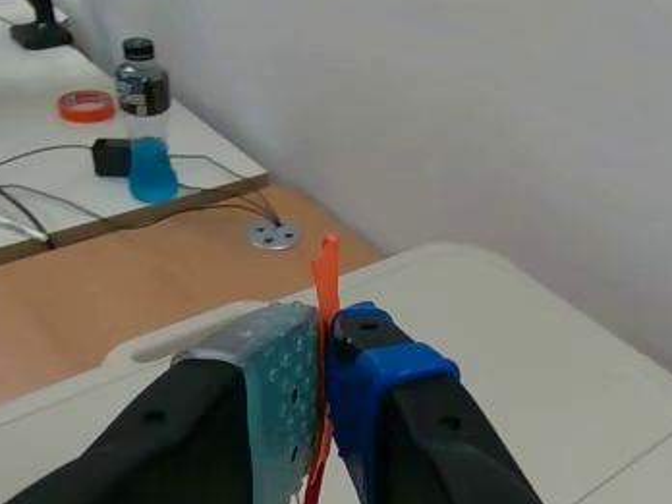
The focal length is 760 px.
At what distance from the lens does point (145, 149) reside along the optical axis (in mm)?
1095

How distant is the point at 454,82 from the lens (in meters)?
0.843

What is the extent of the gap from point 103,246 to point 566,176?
61.1cm

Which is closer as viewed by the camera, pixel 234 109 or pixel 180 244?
pixel 180 244

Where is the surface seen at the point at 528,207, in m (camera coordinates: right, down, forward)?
(0.208, -0.048, 0.813)

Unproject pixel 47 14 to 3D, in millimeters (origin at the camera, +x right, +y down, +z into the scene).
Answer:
(-576, -473, 1599)

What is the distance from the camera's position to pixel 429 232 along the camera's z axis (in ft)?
3.157

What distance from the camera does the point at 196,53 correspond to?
51.16 inches

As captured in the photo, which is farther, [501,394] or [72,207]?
[72,207]

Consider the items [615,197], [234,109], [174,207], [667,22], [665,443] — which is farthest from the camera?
[234,109]

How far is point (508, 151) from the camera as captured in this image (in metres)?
0.810

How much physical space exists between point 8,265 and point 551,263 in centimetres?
66.9

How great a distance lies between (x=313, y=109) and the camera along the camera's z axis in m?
1.079

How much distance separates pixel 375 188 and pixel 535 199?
275mm

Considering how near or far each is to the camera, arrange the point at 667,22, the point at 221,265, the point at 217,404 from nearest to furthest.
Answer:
the point at 217,404, the point at 667,22, the point at 221,265

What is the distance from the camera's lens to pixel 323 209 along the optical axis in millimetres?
1139

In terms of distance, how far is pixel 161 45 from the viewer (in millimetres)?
1392

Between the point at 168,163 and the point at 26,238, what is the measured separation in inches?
8.84

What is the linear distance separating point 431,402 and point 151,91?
0.989 meters

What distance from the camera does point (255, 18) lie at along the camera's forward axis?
111.8 cm

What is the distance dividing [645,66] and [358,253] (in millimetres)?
492

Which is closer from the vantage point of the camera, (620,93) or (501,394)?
(501,394)

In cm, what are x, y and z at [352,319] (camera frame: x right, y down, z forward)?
(0.3, 1.1, 12.0)
